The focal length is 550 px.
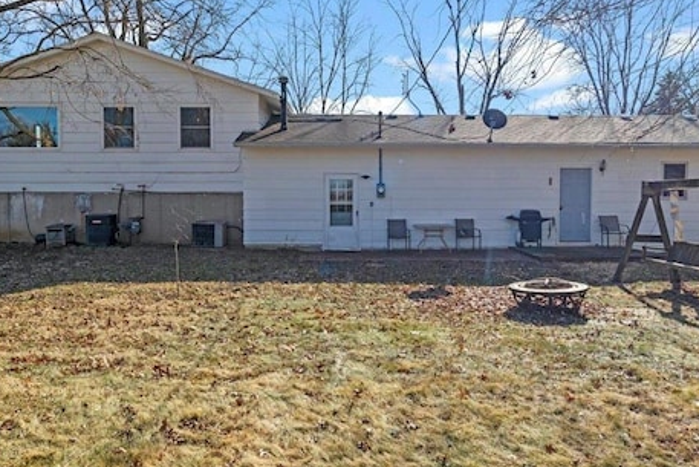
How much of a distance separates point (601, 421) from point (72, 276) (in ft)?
30.2

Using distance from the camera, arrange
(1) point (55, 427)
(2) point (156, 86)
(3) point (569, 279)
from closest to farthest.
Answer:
(1) point (55, 427) < (3) point (569, 279) < (2) point (156, 86)

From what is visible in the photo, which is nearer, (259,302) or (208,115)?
(259,302)

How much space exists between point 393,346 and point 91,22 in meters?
6.92

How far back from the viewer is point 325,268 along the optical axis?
11026 millimetres

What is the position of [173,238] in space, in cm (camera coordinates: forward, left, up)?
(1471, 473, -12)

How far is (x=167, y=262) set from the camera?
38.1ft

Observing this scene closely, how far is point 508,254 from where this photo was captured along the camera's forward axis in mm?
12888

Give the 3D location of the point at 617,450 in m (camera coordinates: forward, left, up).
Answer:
(3.44, -1.66, -1.34)

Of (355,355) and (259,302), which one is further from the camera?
(259,302)

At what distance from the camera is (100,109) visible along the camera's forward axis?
47.2 ft

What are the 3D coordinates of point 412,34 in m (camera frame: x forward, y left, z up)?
(23.39, -2.70, 8.60)

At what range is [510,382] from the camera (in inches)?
183

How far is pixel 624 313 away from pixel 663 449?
4.14 meters

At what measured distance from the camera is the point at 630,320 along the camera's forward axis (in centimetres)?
683

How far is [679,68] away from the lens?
4.45 m

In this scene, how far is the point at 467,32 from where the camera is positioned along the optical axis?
439 centimetres

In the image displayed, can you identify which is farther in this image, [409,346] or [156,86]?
[156,86]

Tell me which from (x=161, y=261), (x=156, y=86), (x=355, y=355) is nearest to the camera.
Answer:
(x=355, y=355)

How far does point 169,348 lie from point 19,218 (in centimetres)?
1129

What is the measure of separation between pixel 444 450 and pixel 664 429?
156 centimetres

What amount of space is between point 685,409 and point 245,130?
12346 millimetres

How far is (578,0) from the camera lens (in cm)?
380
